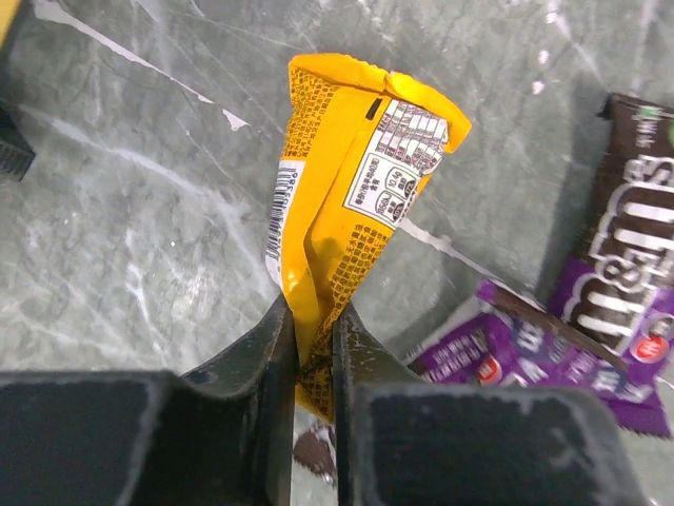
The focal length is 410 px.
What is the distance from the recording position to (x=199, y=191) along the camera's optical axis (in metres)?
0.171

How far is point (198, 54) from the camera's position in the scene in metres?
0.160

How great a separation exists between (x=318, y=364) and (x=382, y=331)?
0.202 feet

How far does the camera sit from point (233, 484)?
6.1 cm

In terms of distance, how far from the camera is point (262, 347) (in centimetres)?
9.5

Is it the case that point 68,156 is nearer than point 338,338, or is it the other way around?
point 338,338

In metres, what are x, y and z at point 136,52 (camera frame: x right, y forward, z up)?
(-0.079, 0.161, 0.080)

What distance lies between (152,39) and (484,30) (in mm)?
127

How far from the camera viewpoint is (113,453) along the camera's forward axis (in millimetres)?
31

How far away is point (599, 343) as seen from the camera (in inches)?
5.94

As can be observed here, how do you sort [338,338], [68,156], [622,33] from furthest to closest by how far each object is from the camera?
[68,156] → [622,33] → [338,338]

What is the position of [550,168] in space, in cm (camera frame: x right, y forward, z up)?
(8.3, 15.9, 3.4)

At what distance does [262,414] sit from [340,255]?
5.3cm

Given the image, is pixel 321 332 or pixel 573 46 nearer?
pixel 321 332

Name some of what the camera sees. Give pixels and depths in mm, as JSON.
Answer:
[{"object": "orange snack packet", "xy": [343, 195], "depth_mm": 113}, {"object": "purple packet", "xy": [526, 353], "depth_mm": 139}, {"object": "brown packet", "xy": [637, 232], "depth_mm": 139}]

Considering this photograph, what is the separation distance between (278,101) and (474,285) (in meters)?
0.108

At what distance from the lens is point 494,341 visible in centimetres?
13.9

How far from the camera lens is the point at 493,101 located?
0.156 metres
